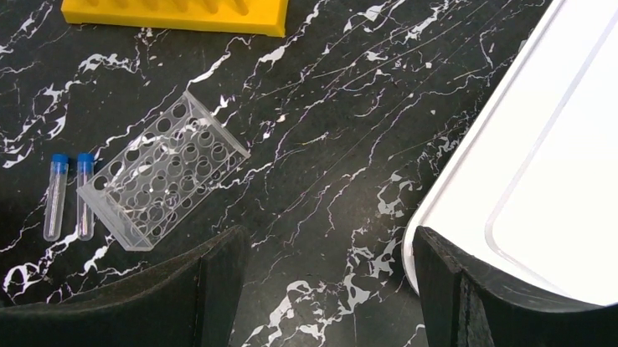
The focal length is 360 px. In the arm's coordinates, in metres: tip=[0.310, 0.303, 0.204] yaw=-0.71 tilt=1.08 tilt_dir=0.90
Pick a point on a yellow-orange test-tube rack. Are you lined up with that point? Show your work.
Yellow-orange test-tube rack: pixel (235, 9)
Where the gripper would land if lowered vertically: (353, 252)
Gap right in the picture ~ -0.114 m
Gap up in the picture ~ 0.240 m
Picture right, in the arm's axes = (cos(yaw), sin(yaw)) = (cos(-0.71), sin(-0.71)) = (0.758, -0.652)
Picture up, in the arm's axes = (-sin(yaw), cos(yaw)) = (0.652, 0.758)
Move = gap right * picture right + gap up * picture up = -0.114 * (0.758, -0.652) + 0.240 * (0.652, 0.758) = (0.070, 0.256) m
Target = tip + move = (0.310, 0.303) + (0.070, 0.256) = (0.380, 0.559) m
Length of the move = sqrt(0.070**2 + 0.256**2) = 0.265 m
Lined up (within 0.02 m)? 0.265 >= 0.02, so no
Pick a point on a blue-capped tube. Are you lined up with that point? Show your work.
Blue-capped tube: pixel (59, 160)
Where the gripper would land if lowered vertically: (353, 252)
Gap right in the picture ~ -0.284 m
Gap up in the picture ~ 0.090 m
Picture right, in the arm's axes = (cos(yaw), sin(yaw)) = (cos(-0.71), sin(-0.71)) = (0.758, -0.652)
Picture up, in the arm's axes = (-sin(yaw), cos(yaw)) = (0.652, 0.758)
Move = gap right * picture right + gap up * picture up = -0.284 * (0.758, -0.652) + 0.090 * (0.652, 0.758) = (-0.157, 0.253) m
Target = tip + move = (0.310, 0.303) + (-0.157, 0.253) = (0.153, 0.556) m
Length of the move = sqrt((-0.157)**2 + 0.253**2) = 0.298 m
Lined up (within 0.02 m)? 0.298 >= 0.02, so no
